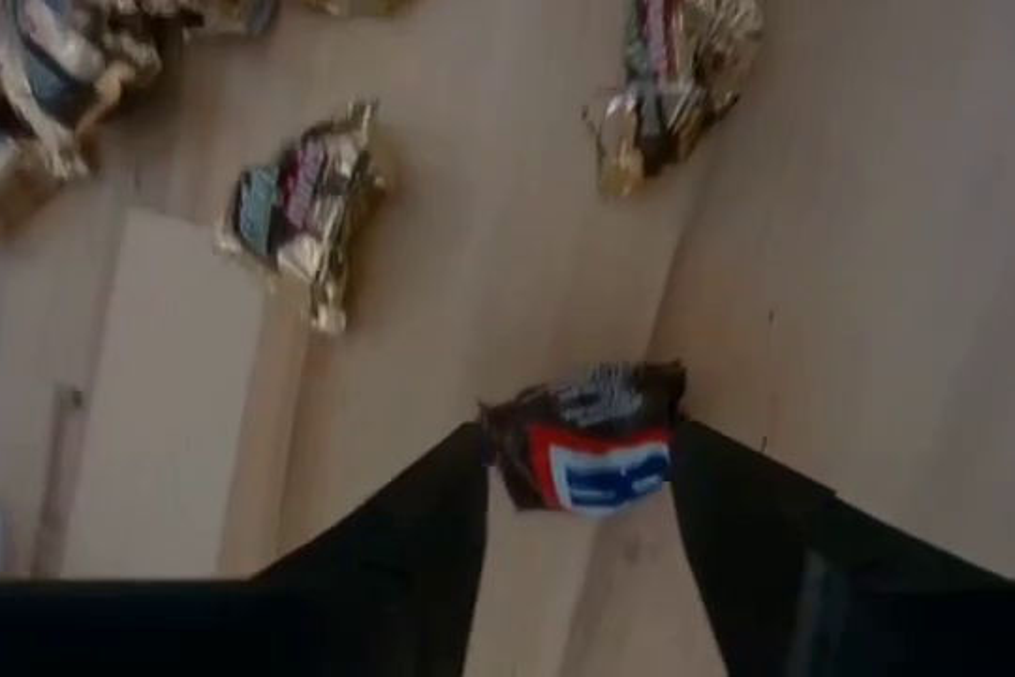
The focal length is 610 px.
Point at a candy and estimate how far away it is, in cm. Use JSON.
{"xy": [579, 431], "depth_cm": 11.5}
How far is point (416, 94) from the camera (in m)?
0.14
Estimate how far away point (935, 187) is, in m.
0.13
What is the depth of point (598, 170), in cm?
13.4
